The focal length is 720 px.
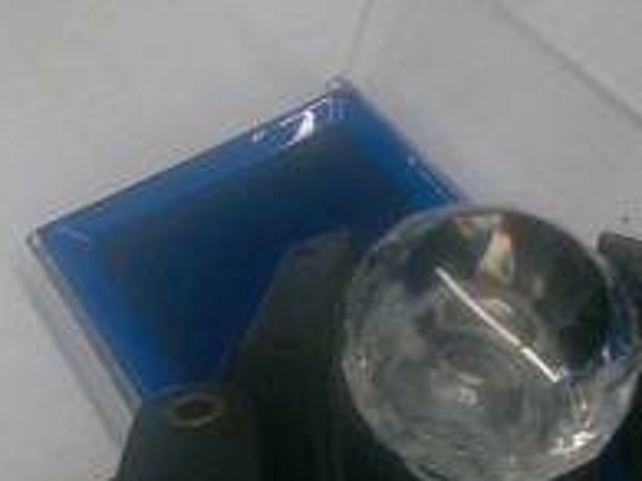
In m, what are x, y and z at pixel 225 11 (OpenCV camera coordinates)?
(-0.029, -0.072, 0.235)

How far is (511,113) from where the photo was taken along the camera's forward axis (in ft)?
0.680

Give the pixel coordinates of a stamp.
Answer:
[485, 347]

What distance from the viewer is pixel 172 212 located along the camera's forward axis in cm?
16.9

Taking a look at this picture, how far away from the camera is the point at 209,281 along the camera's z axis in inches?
6.22

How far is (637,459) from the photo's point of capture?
84 millimetres

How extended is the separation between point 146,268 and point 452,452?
0.097m

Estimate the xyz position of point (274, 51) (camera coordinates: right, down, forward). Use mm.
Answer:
(-13, -57, 224)

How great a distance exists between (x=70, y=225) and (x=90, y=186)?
3.0 centimetres

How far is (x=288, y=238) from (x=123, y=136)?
66mm

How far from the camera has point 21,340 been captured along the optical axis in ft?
0.550

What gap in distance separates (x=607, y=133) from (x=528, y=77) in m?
0.031

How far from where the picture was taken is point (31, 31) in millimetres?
230

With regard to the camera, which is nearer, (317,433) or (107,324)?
(317,433)

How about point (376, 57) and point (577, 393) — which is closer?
point (577, 393)

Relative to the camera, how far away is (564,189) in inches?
7.48

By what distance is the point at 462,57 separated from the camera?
223mm

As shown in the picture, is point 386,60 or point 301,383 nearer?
point 301,383
